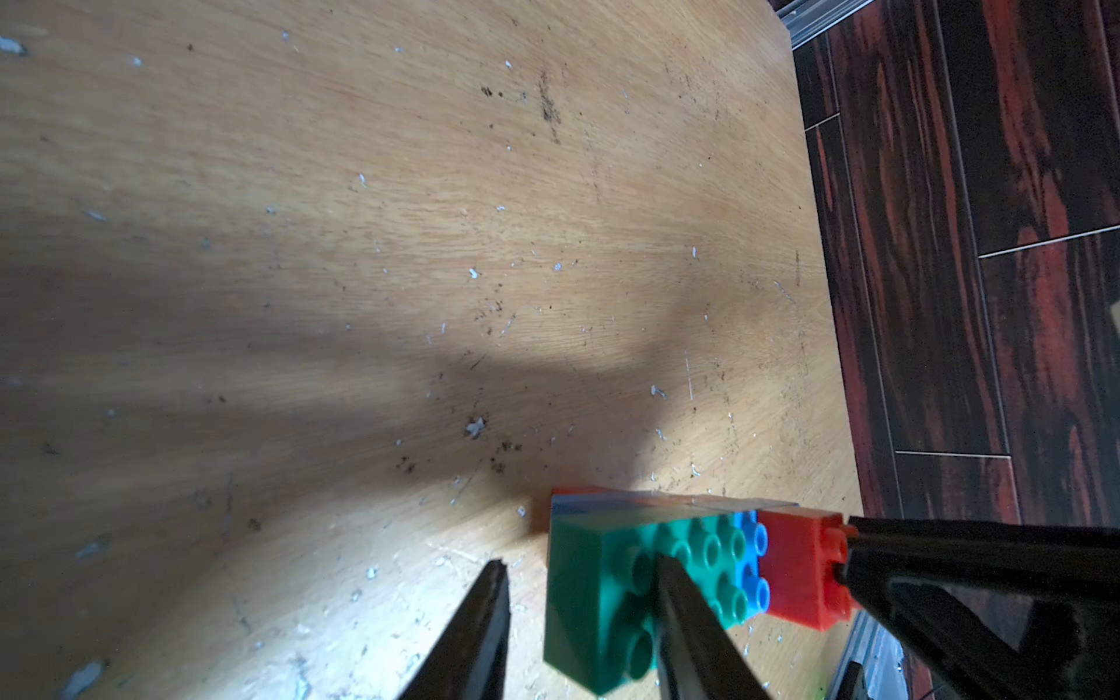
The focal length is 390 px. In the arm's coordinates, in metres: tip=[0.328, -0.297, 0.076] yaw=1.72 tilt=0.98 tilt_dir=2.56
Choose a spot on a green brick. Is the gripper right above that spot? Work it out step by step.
Green brick: at (594, 583)
Going straight down, the gripper lands at: (573, 576)
Error right in the picture: about -0.006 m (measured parallel to the ground, though from here the point appears right of the landing spot)
Error up in the picture: about 0.003 m
Picture right, in the arm's axes = (cos(yaw), sin(yaw)) = (cos(1.72), sin(1.72)) = (-0.149, 0.989)
Picture up, in the arm's axes = (-sin(yaw), cos(yaw)) = (-0.989, -0.149)
Move = error right * picture right + error up * picture up = -0.006 * (-0.149, 0.989) + 0.003 * (-0.989, -0.149) = (-0.002, -0.006) m
New position = tip + move = (0.328, -0.297) + (-0.002, -0.006) = (0.326, -0.303) m
Length of the move = sqrt((-0.002)^2 + (-0.006)^2) = 0.006 m
Lined up (within 0.02 m)? 0.006 < 0.02, so yes
